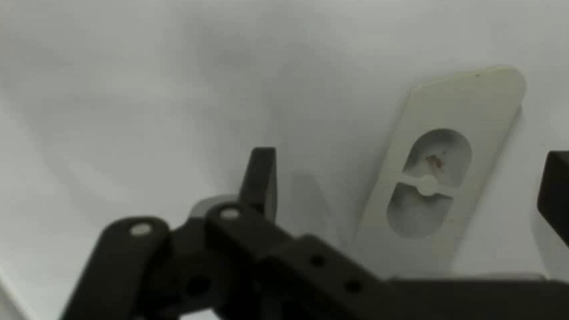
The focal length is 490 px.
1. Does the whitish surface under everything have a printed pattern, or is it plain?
Plain, with soft shadows
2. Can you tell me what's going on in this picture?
A pale grey piece with rounded recesses lies on a whitish surface, with dark gripper parts reaching in from the edges.
3. Tell me the distance from the camera to point (561, 269). Measure in centimetres. Roughly is fine. Tell me briefly.
Estimated at 20 cm.
4. please estimate depth for the spot at (435, 162)
Measure in centimetres. Roughly is fine. Tell me briefly.
Looks like 17 cm.
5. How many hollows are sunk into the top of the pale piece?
There are two hollows in it.
6. Using depth, how far is the spot at (435, 162) from point (370, 100)? Measure in centimetres. Roughly is fine. Tell me briefly.
roughly 3 cm
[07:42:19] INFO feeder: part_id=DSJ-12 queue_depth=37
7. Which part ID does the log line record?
The log line records part ID DSJ-12.
8. For my depth test, please say which of point (112, 269) and point (285, 2) is the farther object. Tell me briefly.
It's point (285, 2).
